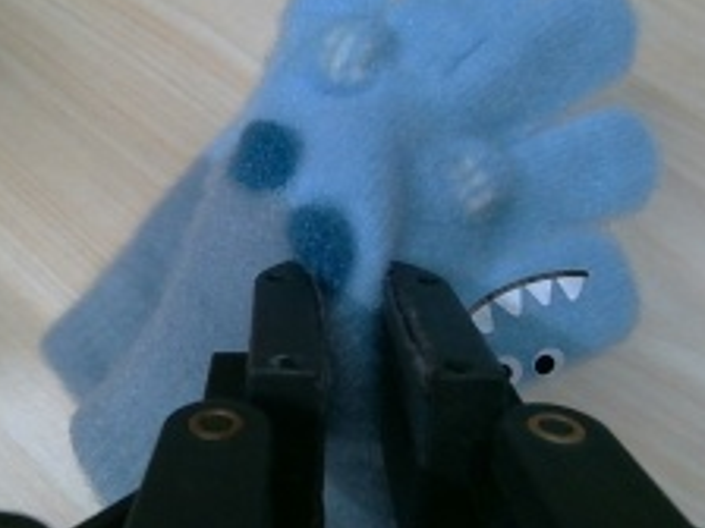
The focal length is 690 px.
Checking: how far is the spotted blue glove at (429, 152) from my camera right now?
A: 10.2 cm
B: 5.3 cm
A
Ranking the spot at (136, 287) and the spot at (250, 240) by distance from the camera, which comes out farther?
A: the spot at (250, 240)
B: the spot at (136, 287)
B
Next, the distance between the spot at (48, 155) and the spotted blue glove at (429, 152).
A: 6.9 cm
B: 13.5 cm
B
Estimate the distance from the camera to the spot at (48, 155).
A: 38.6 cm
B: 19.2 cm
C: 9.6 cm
B
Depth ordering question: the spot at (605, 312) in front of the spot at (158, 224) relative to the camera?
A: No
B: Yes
B
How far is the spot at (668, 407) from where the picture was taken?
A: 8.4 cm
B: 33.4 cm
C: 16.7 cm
C
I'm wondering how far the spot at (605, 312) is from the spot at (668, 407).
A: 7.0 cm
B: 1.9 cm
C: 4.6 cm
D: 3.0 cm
A
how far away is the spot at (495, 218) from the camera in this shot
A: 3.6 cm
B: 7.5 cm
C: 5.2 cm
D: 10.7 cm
D
